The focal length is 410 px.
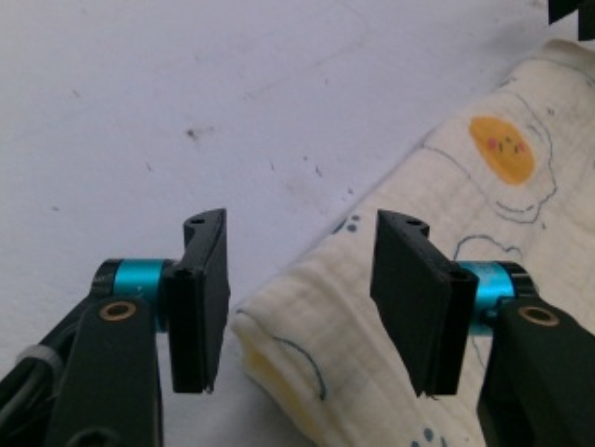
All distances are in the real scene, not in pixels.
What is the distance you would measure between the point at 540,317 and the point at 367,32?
0.238m

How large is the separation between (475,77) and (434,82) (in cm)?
3.4

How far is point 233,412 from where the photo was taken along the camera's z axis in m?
0.117

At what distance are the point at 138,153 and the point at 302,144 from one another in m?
0.074

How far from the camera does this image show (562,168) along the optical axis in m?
0.216

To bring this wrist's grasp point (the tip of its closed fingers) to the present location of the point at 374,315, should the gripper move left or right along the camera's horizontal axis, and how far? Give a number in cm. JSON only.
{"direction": "right", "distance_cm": 2.1}

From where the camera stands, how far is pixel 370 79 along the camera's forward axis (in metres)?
0.234

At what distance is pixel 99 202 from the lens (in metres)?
0.147

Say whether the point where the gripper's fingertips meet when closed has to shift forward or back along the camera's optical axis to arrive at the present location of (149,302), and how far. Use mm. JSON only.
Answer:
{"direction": "back", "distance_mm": 39}

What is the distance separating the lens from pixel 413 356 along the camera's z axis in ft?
0.267

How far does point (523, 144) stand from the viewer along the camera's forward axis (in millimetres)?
208

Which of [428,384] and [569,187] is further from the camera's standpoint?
[569,187]

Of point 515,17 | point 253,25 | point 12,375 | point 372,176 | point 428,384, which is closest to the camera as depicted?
point 12,375

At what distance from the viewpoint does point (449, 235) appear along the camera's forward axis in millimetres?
163

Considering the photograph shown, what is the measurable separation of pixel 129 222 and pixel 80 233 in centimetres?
1.7

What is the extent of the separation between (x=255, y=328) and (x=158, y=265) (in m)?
0.039

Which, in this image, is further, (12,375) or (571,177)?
(571,177)

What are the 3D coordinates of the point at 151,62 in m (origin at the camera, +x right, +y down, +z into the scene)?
(-0.075, -0.083, 0.201)

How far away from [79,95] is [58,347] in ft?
0.492

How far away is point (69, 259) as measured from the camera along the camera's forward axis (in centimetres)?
13.1

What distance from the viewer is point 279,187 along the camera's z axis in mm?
172

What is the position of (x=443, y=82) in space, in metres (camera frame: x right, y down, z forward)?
(0.086, -0.084, 0.248)

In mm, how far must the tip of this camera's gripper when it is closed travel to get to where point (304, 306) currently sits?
17

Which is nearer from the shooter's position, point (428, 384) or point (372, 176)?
point (428, 384)

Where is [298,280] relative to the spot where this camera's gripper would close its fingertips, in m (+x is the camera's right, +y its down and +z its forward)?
(0.000, 0.009, 0.006)

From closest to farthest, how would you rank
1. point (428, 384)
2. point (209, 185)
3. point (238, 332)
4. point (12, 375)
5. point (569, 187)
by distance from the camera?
point (12, 375), point (428, 384), point (238, 332), point (209, 185), point (569, 187)

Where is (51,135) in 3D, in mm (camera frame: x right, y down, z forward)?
(-103, -37, 160)
